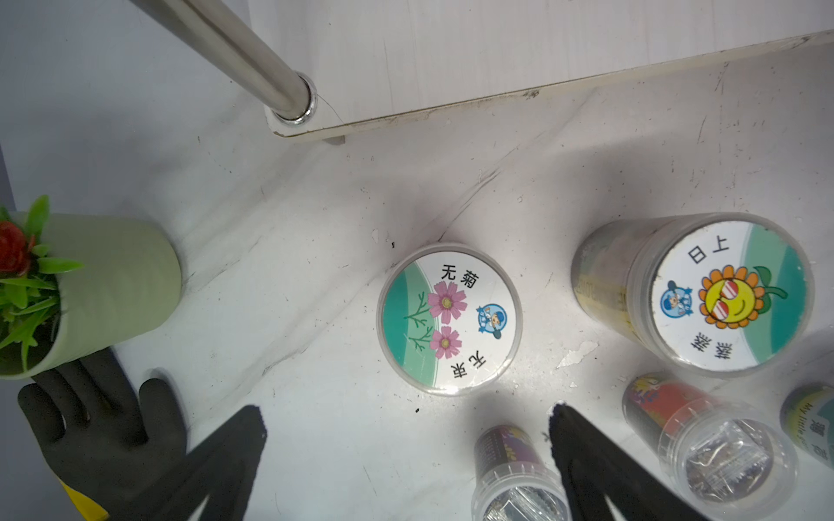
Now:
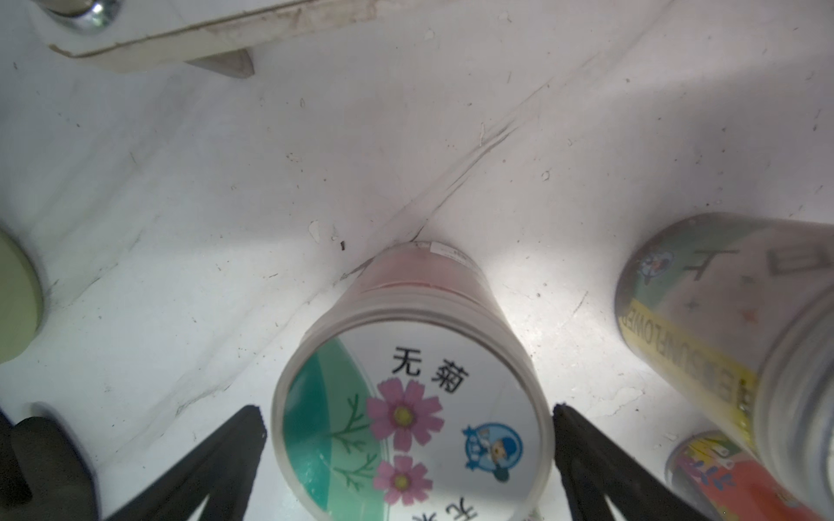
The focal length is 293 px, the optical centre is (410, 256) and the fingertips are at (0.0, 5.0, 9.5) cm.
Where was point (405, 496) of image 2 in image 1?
[446, 352]
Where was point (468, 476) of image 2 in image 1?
[479, 336]
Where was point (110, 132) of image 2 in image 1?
[250, 175]
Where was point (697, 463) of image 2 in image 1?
[638, 392]
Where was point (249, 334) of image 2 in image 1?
[324, 308]
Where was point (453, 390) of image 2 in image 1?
[471, 286]
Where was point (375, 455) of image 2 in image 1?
[431, 327]
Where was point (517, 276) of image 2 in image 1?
[506, 263]
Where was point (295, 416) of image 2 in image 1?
[390, 307]
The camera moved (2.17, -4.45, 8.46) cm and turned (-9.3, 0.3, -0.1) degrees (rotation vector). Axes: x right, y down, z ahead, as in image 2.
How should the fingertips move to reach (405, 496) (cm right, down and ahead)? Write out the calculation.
Match in image 1: (446, 352)
Lens distortion: small
With the camera's turn undone = (446, 352) rotated by (9.3, -0.3, 0.1) degrees = (443, 302)
Parallax in y = 302 - 496 = -194 px
Pixels from centre = 302 - 256 = 46 px
Depth = (focal length × move down - pixels from centre × move ahead) / parallax = (293 × (-4.45) - 46 × 8.46) / (-194) = (-1303.85 - 389.16) / (-194) = -1693.01 / (-194) = 8.7 cm
Right of the camera ≈ -0.1 cm
Down from the camera ≈ 6.7 cm
From the fingertips = (right, down, depth) - fingertips = (-0.1, 6.7, 8.7) - (0.0, 5.0, 9.5) = (-0.1, 1.7, -0.8) cm
Between the fingers? maybe
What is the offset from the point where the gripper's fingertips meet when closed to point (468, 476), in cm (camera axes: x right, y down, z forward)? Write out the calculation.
Match in image 1: (479, 336)
Lens distortion: small
With the camera's turn undone = (479, 336) rotated by (9.3, -0.3, 0.1) degrees = (475, 287)
Parallax in y = 287 - 476 = -189 px
Pixels from centre = 287 - 256 = 31 px
Depth = (focal length × move down - pixels from centre × move ahead) / parallax = (293 × (-4.45) - 31 × 8.46) / (-189) = (-1303.85 - 262.26) / (-189) = -1566.11 / (-189) = 8.3 cm
Right of the camera ≈ 1.6 cm
Down from the camera ≈ 5.8 cm
From the fingertips = (right, down, depth) - fingertips = (1.6, 5.8, 8.3) - (0.0, 5.0, 9.5) = (1.6, 0.8, -1.2) cm
Between the fingers? yes
